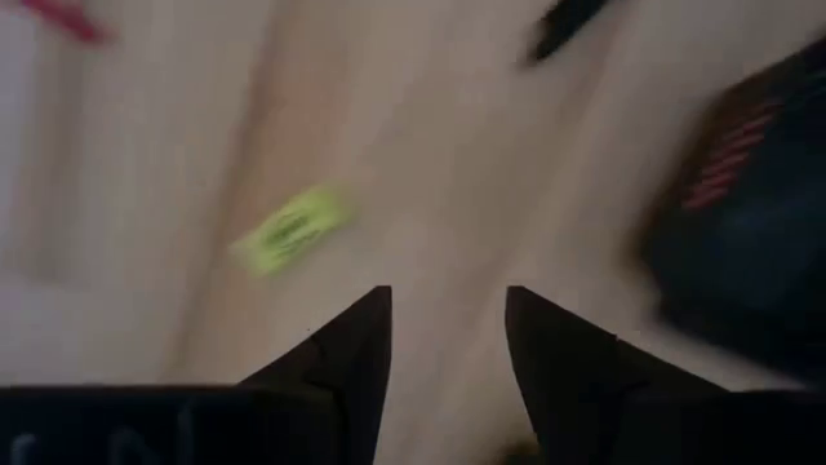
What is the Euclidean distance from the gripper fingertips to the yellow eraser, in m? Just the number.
0.113
